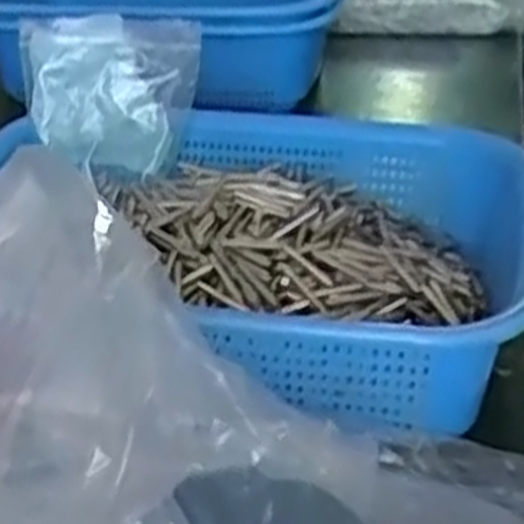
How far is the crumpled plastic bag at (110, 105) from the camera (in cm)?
57.0
